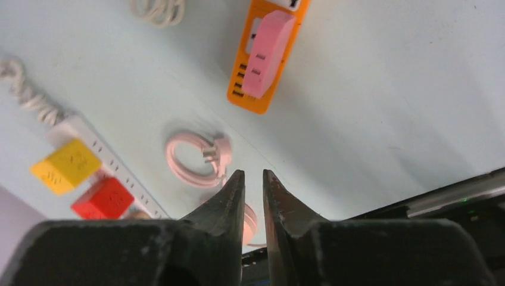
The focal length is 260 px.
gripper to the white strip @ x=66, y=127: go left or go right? left
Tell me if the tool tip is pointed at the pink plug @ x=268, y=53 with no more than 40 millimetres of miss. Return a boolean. true
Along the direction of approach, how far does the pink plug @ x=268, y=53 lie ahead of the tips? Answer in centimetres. 9.0
